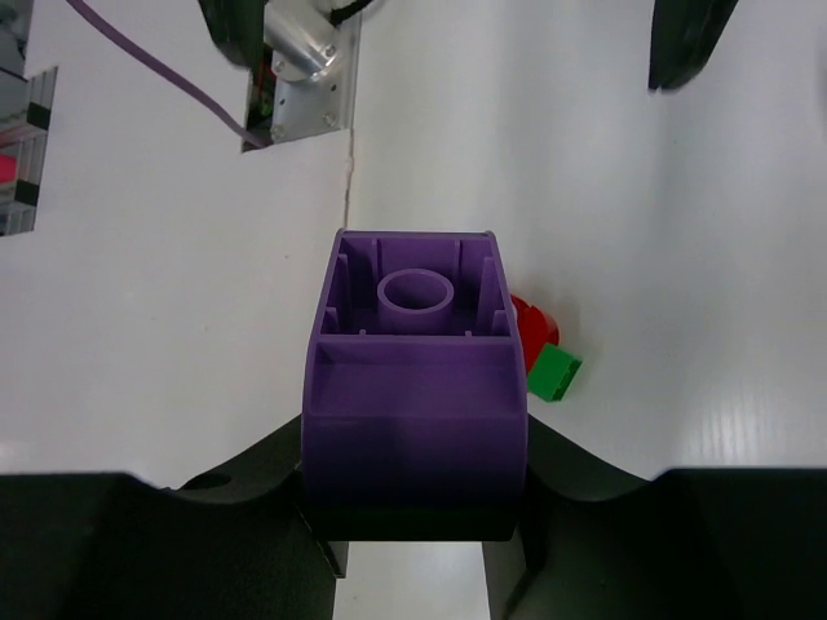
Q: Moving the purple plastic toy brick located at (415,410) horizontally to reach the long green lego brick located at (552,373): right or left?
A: right
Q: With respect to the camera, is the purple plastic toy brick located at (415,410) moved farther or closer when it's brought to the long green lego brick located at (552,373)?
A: farther
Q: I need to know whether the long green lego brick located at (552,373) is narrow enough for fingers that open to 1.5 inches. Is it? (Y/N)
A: Y.
